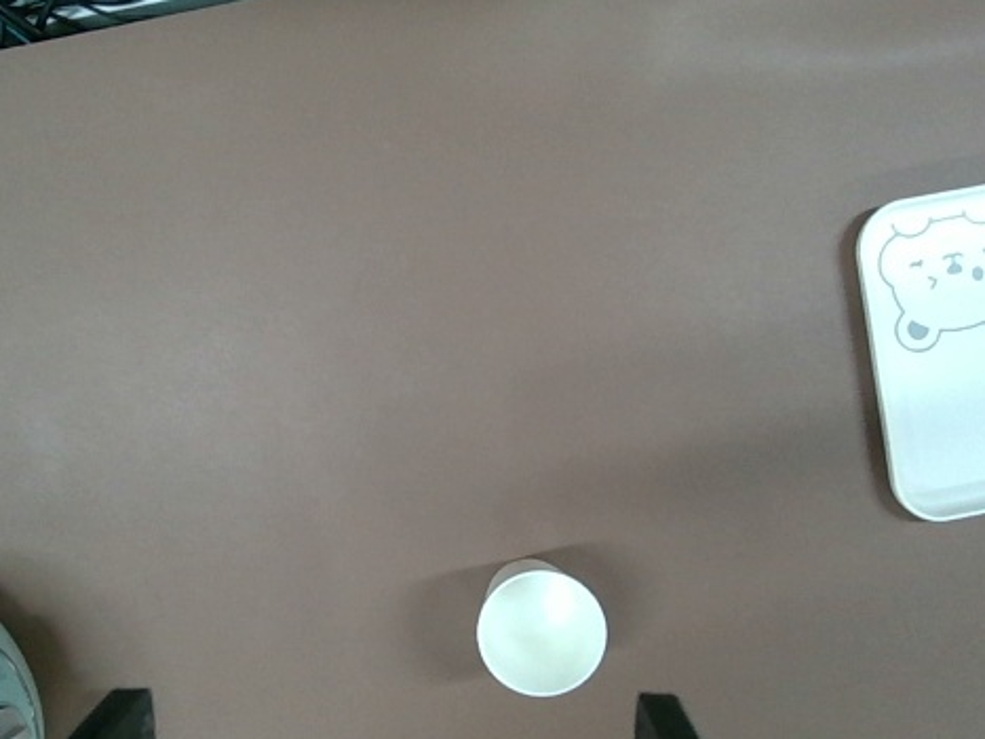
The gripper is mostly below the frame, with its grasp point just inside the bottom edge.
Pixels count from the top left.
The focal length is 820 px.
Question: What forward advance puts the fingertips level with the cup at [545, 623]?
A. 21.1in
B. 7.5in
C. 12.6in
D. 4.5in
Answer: C. 12.6in

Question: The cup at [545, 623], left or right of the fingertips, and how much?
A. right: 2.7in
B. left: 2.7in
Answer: A. right: 2.7in

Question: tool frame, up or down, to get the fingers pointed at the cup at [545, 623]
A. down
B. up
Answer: A. down

